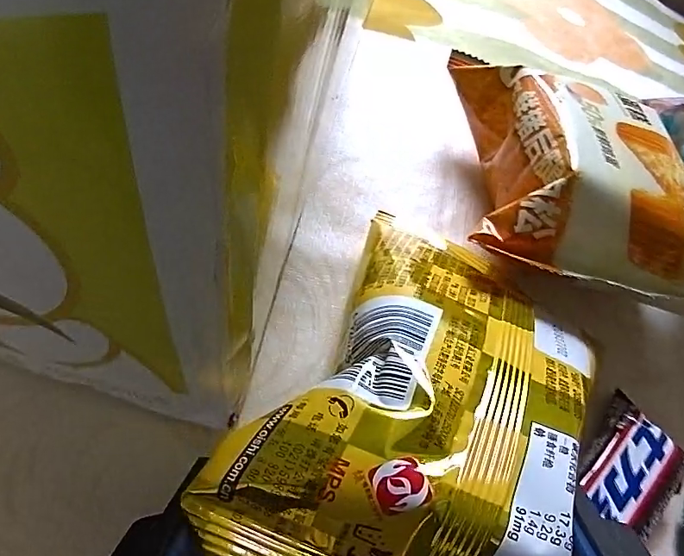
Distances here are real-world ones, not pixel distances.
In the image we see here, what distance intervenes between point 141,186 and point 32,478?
10.2 cm

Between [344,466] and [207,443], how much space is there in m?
0.057

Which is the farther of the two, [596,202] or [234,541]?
[596,202]

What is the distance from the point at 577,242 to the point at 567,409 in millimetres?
61

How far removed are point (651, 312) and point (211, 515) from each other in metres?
0.167

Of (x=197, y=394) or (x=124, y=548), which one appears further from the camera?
(x=197, y=394)

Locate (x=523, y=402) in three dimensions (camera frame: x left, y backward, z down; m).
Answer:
(-0.038, -0.104, 0.026)

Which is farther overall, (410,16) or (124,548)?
(410,16)

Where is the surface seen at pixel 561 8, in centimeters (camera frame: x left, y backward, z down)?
(-34.8, -74.5, -45.8)

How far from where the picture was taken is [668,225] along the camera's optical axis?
145 mm

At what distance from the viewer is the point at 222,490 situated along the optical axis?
0.283 feet

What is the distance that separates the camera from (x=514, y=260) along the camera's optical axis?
170mm

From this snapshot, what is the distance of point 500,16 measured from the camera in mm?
673

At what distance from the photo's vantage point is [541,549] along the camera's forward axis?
79 mm

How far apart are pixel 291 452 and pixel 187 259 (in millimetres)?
40

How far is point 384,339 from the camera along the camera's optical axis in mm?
113

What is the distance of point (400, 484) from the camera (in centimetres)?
8.5

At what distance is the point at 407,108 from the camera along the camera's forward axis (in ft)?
0.728

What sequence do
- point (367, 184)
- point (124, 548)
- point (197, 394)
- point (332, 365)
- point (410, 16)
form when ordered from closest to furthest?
point (124, 548)
point (197, 394)
point (332, 365)
point (367, 184)
point (410, 16)

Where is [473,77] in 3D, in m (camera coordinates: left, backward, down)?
(-0.052, -0.201, -0.083)

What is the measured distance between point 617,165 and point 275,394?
4.89 inches

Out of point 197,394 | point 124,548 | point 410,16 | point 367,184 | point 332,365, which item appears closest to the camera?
point 124,548

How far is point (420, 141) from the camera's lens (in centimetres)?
21.1
